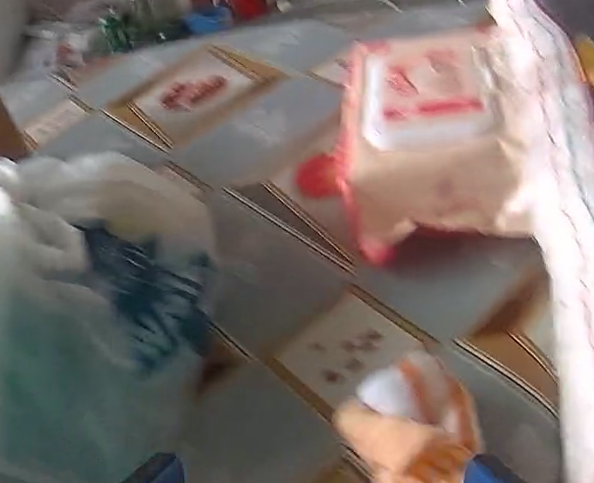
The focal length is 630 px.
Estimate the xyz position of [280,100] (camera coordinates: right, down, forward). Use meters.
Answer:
(-0.015, -0.123, 0.552)

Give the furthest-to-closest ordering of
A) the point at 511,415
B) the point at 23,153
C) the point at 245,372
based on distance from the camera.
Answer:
the point at 23,153 → the point at 245,372 → the point at 511,415

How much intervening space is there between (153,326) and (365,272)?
0.426 ft

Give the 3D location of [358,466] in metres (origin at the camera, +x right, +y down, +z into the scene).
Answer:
(0.029, 0.105, 0.289)

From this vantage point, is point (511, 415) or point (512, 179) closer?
point (511, 415)

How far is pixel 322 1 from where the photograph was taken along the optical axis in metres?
1.92

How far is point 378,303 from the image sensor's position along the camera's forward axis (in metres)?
0.36

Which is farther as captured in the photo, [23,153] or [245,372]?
[23,153]

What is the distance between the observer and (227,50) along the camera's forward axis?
65.4 cm

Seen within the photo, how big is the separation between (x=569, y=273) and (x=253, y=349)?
0.578ft

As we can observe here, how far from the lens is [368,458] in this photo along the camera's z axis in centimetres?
25.4

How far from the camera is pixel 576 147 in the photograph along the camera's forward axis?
320mm

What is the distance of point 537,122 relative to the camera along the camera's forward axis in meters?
0.34

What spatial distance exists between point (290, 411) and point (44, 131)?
1.458 ft

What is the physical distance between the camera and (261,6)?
6.267 feet

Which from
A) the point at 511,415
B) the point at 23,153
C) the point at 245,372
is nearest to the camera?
the point at 511,415

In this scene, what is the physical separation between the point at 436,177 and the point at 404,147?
0.091ft

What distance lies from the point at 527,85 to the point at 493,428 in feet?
0.68

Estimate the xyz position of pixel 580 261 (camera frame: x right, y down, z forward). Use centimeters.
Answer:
(13.1, 0.7, 27.8)

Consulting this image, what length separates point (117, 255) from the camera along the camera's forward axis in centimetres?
33.8

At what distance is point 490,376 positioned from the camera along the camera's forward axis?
1.008 ft

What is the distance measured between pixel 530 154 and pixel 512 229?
0.04m

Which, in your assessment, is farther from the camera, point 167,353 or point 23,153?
point 23,153
